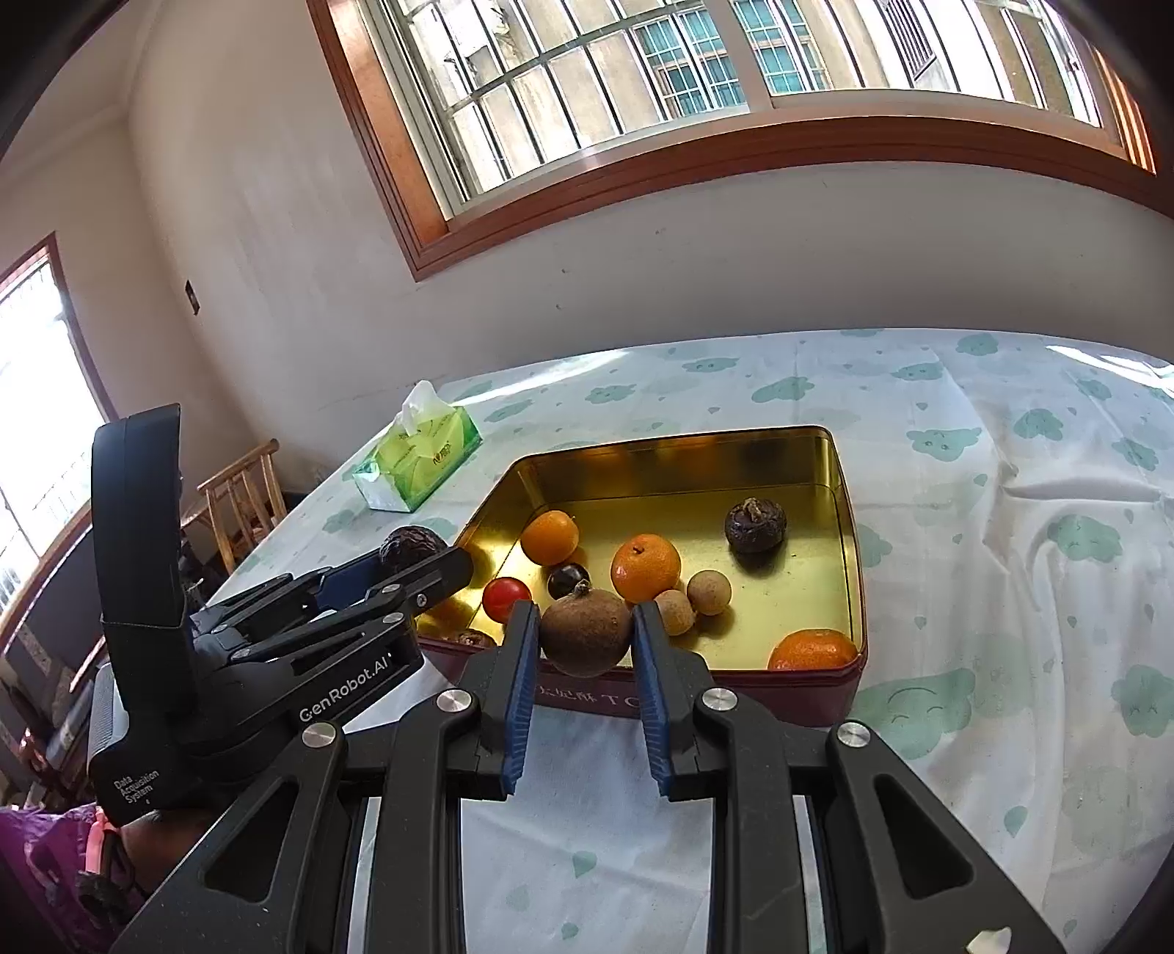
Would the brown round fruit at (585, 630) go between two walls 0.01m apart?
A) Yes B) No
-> B
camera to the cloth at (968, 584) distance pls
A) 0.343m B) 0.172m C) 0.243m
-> B
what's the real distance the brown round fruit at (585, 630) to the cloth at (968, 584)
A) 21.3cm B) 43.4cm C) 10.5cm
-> A
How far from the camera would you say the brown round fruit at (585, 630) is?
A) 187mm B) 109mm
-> B
